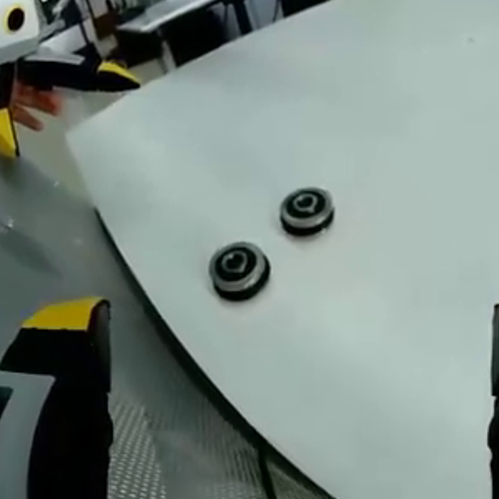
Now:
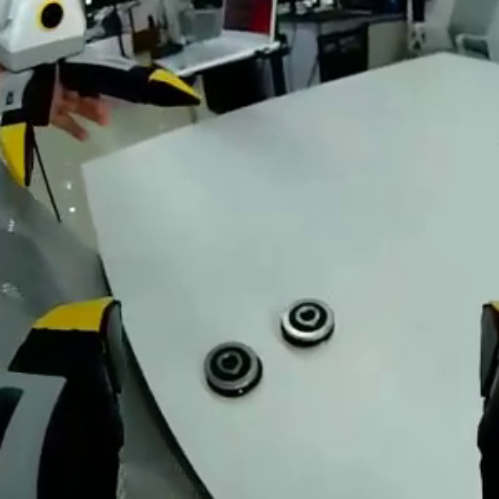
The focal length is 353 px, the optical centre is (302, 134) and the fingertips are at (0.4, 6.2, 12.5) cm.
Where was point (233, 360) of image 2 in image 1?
[238, 259]
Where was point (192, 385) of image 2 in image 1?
[198, 292]
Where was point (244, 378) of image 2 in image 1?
[251, 275]
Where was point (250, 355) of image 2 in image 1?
[255, 252]
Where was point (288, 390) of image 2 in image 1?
[296, 283]
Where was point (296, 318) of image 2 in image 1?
[294, 207]
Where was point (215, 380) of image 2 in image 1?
[221, 283]
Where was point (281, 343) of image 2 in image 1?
[282, 234]
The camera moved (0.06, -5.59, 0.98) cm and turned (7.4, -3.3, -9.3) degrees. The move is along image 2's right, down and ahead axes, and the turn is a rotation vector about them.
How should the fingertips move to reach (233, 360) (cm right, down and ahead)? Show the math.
Match in image 1: (238, 259)
Lens distortion: too large to triangulate
Depth ≈ 21.9 cm
Right of the camera ≈ -5.1 cm
Down from the camera ≈ 16.7 cm
Offset = (right, down, depth) − fingertips = (-5.1, 16.7, 21.9) − (0.4, 6.2, 12.5) = (-5.5, 10.5, 9.4) cm
Between the fingers? no
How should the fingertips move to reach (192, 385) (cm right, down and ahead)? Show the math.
Match in image 1: (198, 292)
Lens distortion: too large to triangulate
Depth ≈ 21.1 cm
Right of the camera ≈ -8.5 cm
Down from the camera ≈ 19.3 cm
Offset = (right, down, depth) − fingertips = (-8.5, 19.3, 21.1) − (0.4, 6.2, 12.5) = (-8.9, 13.1, 8.6) cm
Between the fingers? no
